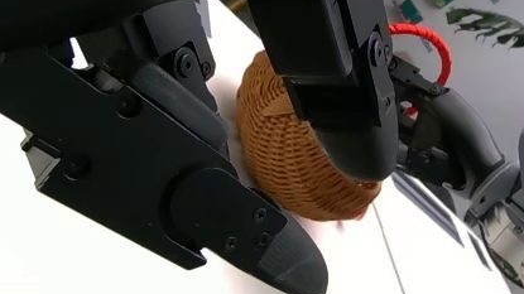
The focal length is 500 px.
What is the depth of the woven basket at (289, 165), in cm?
44.9
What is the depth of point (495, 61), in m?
2.851
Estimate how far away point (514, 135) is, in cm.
260.8
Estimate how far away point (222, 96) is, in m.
0.503
